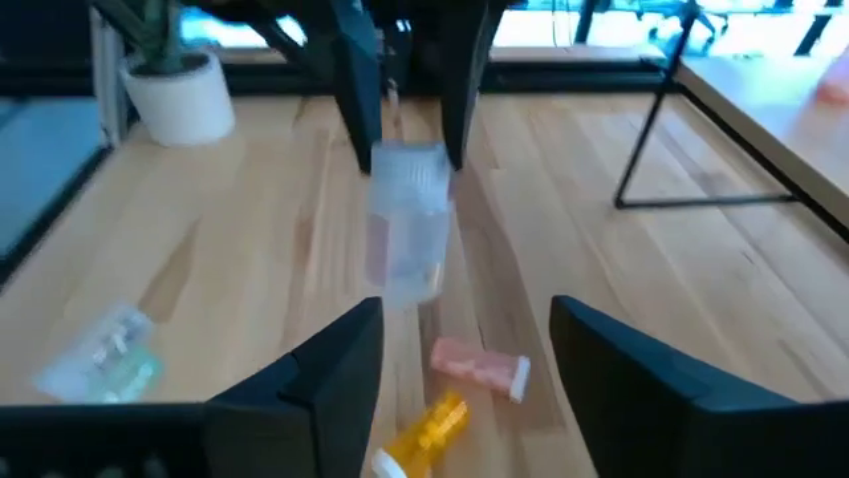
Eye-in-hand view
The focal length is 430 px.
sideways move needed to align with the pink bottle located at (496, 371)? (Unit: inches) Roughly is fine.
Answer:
Right by 1 in.
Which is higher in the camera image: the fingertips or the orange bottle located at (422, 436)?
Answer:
The fingertips.
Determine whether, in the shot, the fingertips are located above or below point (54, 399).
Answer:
Above.
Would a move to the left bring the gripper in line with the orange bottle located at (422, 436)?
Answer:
Yes.
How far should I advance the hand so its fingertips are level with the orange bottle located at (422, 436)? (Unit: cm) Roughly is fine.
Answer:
10 cm.
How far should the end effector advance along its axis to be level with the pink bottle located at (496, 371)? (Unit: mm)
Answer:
133 mm.
